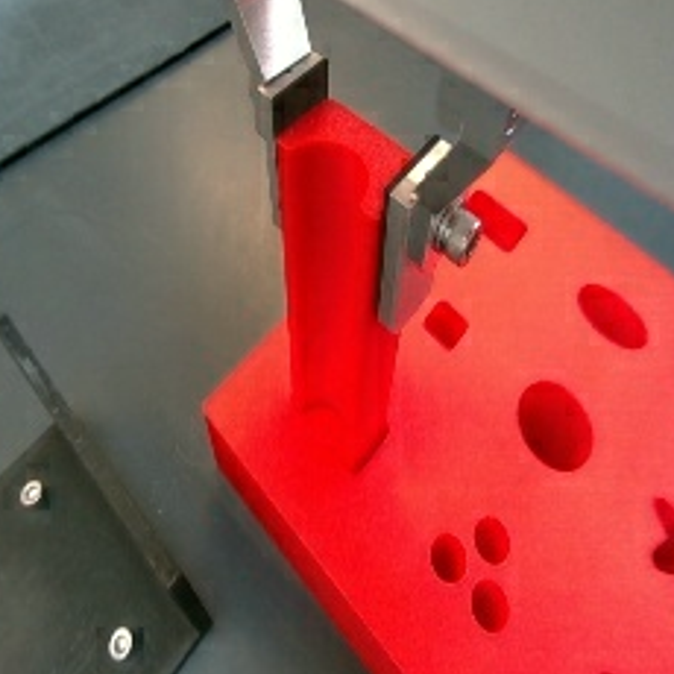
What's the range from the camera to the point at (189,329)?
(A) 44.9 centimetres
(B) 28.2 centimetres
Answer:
(B)
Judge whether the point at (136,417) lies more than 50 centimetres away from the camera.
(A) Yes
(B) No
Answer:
(B)
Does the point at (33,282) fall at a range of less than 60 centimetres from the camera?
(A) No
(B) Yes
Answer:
(B)
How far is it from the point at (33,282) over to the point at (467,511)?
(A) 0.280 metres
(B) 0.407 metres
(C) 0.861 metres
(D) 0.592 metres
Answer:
(A)
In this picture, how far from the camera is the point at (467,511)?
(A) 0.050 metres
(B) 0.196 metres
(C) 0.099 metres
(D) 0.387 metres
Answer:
(B)
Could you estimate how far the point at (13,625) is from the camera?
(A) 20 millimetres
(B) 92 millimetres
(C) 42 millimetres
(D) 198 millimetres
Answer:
(D)
